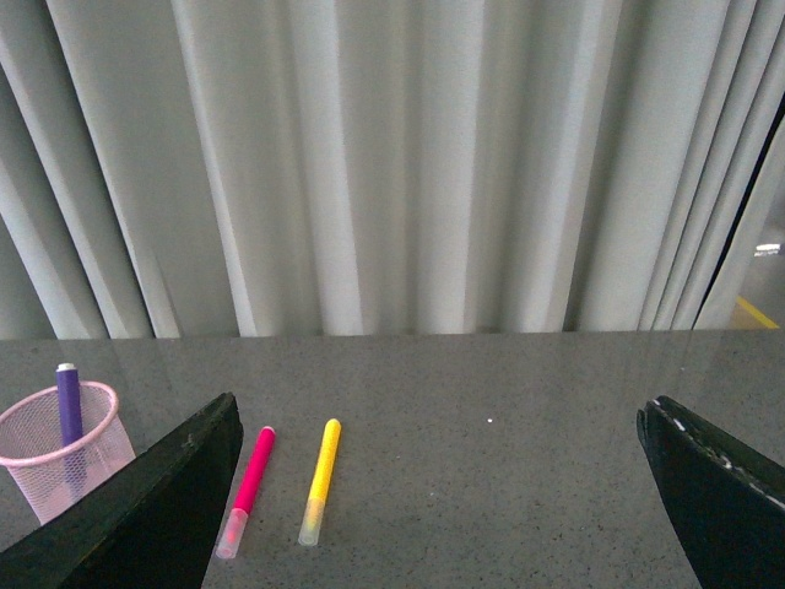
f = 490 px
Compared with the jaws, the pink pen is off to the left.
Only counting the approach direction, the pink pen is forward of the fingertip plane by 0.221 m.
